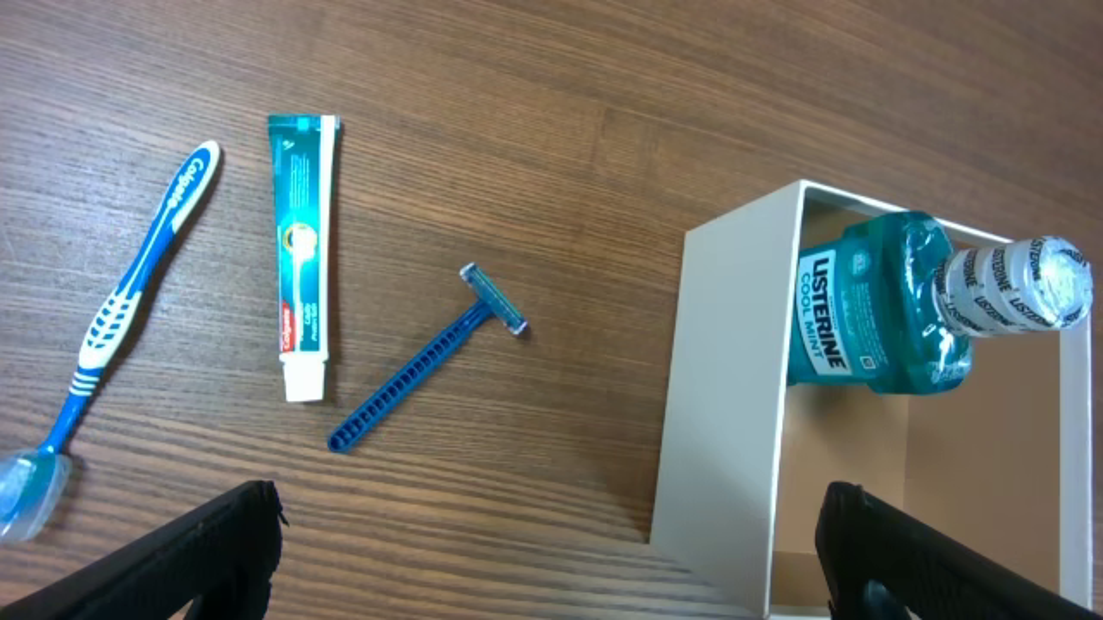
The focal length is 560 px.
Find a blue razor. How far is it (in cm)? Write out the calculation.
Position in the image: (492, 307)
Opposite edges: (341, 452), (500, 292)
Apparent size = √((500 - 341)² + (452 - 292)²) = 226 px
True size ≈ 11.0 cm
Distance = focal length · true size / apparent size = 560 · 11.0 / 226 = 27.3 cm
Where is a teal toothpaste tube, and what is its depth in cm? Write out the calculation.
Position in the image: (300, 131)
Opposite edges: (304, 116), (304, 400)
Apparent size = 400 - 116 = 284 px
True size ≈ 14.1 cm
Distance = focal length · true size / apparent size = 560 · 14.1 / 284 = 27.8 cm
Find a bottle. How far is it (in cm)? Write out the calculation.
Position in the image: (898, 295)
Opposite edges: (933, 392), (949, 237)
Apparent size = √((949 - 933)² + (392 - 237)²) = 156 px
True size ≈ 6.1 cm
Distance = focal length · true size / apparent size = 560 · 6.1 / 156 = 21.9 cm
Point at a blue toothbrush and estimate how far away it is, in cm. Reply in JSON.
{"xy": [31, 467], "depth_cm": 22.8}
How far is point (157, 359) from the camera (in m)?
0.256
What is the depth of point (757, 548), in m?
0.225
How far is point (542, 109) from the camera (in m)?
0.325
